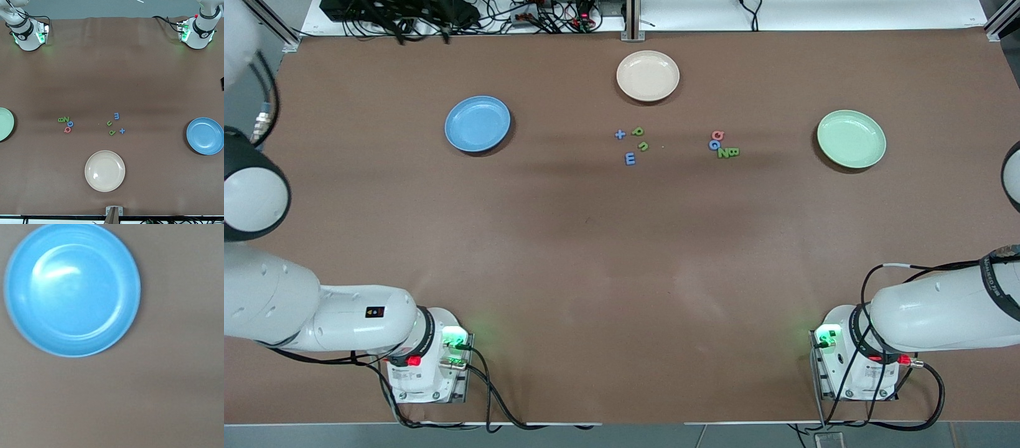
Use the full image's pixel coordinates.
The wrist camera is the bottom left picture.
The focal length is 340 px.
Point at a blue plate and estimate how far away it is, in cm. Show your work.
Pixel: (73, 289)
Edges: (3, 288), (141, 288)
Apparent size = 141 - 3 = 138 px
Physical size ≈ 20.5 cm
Distance = focal length × physical size / apparent size = 340 × 20.5 / 138 = 50.5 cm
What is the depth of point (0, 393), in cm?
56.9
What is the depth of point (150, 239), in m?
0.506
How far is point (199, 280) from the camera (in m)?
0.518
